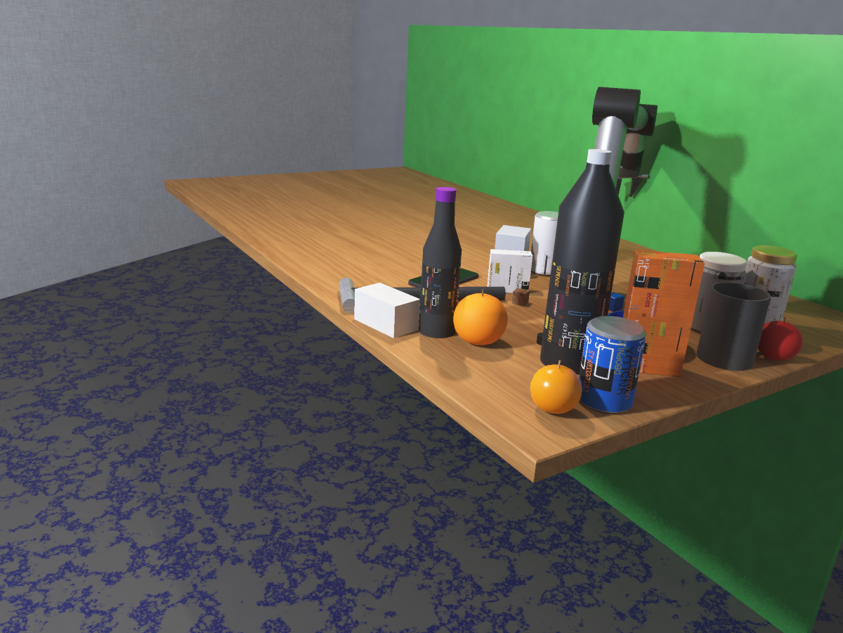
Could you estimate how far the can @ [544, 242] is from the camera? roughly 1.4 meters
Report the depth value at the point at [738, 318]. roughly 1.0 meters
Estimate the true distance between the mug @ [733, 325] and the box @ [510, 269]. roughly 0.4 meters
Does the mug @ [733, 325] appear closer to the camera than the block @ [616, 302] in this picture? Reply YES or NO. YES
